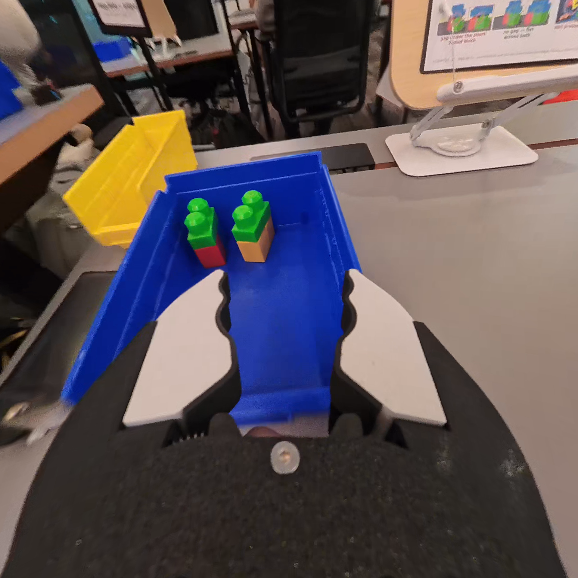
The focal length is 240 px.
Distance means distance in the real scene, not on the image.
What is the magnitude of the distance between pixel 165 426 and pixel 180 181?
34.7 cm

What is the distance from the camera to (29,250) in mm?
762

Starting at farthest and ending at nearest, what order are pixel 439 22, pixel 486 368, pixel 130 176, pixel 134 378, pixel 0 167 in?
pixel 130 176, pixel 0 167, pixel 439 22, pixel 486 368, pixel 134 378

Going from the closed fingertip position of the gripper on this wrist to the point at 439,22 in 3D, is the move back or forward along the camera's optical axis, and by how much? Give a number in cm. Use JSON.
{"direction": "forward", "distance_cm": 15.2}

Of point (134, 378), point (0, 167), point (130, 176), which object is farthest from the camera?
point (130, 176)

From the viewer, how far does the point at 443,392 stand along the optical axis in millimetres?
65

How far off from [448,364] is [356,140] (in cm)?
59.2

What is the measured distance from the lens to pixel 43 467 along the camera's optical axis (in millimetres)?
51

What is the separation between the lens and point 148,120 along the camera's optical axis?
489 mm

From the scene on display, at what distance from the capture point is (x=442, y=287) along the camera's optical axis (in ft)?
0.955

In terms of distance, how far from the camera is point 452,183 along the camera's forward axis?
0.407 meters

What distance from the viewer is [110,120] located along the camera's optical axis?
1019 mm

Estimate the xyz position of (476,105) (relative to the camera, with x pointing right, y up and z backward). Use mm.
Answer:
(1660, 1623, -2145)

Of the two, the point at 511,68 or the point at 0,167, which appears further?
the point at 0,167

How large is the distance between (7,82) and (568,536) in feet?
2.908

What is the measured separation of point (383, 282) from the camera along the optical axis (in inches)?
12.04

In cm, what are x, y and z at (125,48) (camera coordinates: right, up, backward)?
(-133.7, 196.8, -198.6)

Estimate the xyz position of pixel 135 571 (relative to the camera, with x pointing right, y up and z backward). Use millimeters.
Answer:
(-23, -43, -36)

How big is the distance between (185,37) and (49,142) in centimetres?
277.8

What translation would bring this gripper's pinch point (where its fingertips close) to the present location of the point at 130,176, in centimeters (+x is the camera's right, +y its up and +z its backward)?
(-29.2, 19.8, -30.4)

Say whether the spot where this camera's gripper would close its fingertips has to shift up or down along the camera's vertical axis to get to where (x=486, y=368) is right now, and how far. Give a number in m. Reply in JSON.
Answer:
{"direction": "down", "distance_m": 0.086}

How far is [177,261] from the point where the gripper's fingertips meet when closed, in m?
0.223

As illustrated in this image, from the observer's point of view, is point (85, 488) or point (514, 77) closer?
point (85, 488)

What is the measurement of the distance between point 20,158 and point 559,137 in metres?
0.897

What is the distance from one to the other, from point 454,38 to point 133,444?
48.7 cm

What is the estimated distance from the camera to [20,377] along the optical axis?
0.277 metres

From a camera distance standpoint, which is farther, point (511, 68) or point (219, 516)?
point (511, 68)
